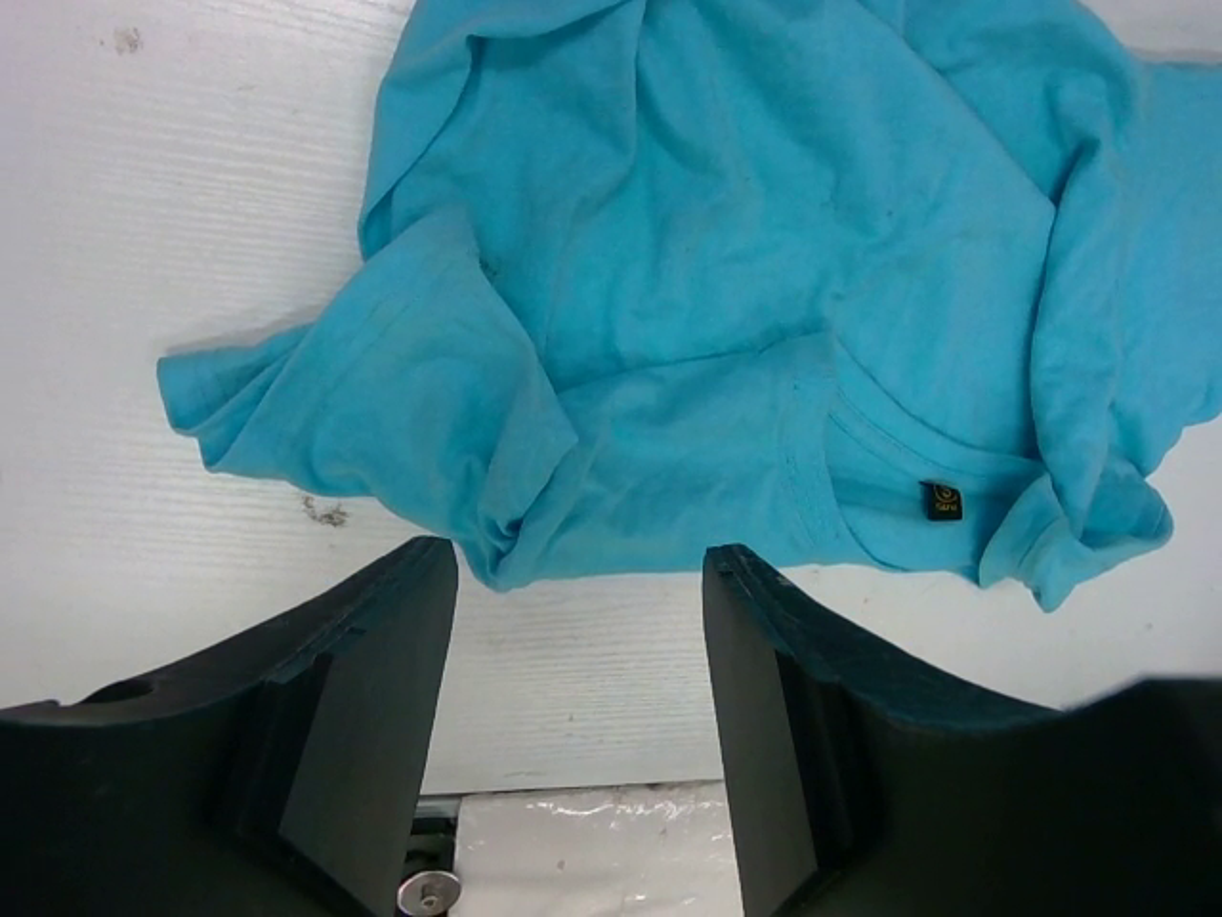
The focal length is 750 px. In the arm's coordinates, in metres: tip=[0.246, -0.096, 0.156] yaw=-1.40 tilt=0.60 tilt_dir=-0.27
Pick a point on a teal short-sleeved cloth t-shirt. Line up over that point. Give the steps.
Teal short-sleeved cloth t-shirt: pixel (749, 272)
Where the gripper would land: (497, 413)
Error right in the picture ≈ 0.101 m
Error up in the picture ≈ 0.040 m
Picture right, in the arm's axes = (cos(yaw), sin(yaw)) = (cos(-1.40), sin(-1.40)) = (0.170, -0.985)
Picture up, in the arm's axes = (-sin(yaw), cos(yaw)) = (0.985, 0.170)
Move = error right * picture right + error up * picture up = 0.101 * (0.170, -0.985) + 0.040 * (0.985, 0.170) = (0.057, -0.093) m
Goal = tip + move = (0.246, -0.096) + (0.057, -0.093) = (0.303, -0.189) m
Length of the move = sqrt(0.057^2 + (-0.093)^2) = 0.109 m
Already lined up (within 0.02 m)? 0.109 >= 0.02, so no
